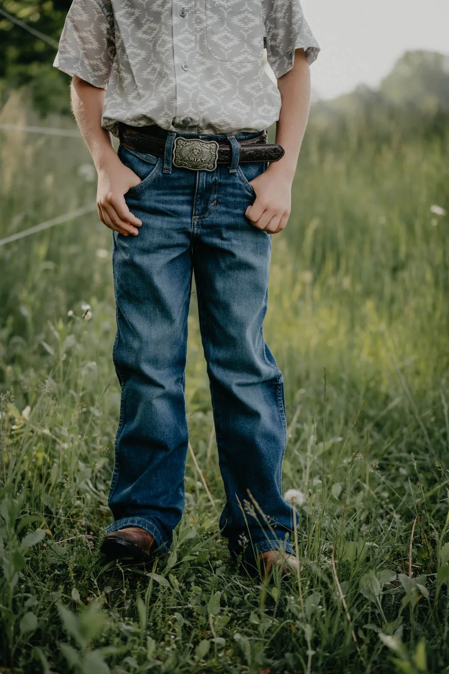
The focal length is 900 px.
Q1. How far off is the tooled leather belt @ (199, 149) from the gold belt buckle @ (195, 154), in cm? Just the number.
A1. 1.1

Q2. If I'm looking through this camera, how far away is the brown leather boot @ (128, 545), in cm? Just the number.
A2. 149.6

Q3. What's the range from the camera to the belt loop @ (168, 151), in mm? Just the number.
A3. 1494

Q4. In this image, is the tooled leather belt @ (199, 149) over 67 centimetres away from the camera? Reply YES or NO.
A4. YES

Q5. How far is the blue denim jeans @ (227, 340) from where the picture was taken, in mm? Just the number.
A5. 1565

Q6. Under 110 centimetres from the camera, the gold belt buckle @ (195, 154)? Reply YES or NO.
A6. NO

